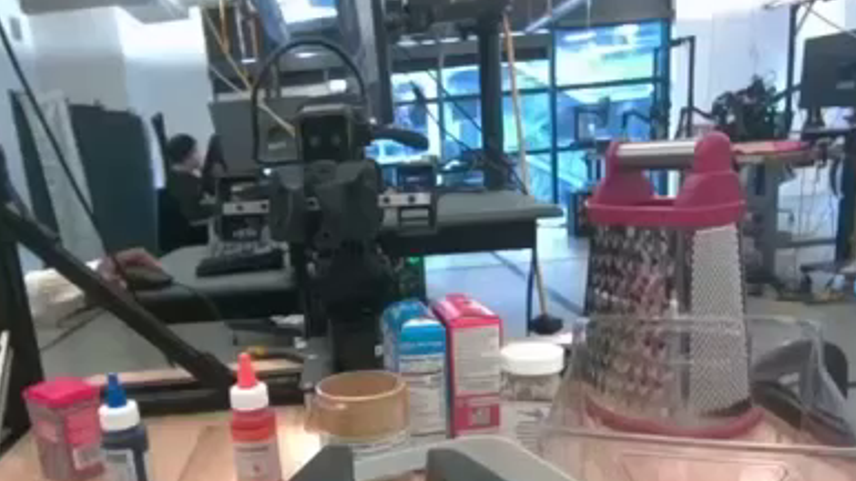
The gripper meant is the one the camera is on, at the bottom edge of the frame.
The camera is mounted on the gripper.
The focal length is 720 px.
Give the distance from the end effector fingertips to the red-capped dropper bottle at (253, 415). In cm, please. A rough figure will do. 42 cm
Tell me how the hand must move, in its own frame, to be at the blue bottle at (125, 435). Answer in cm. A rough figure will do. 16 cm left, then 18 cm down, then 36 cm forward
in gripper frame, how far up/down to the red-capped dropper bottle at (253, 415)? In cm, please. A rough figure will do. 17 cm down
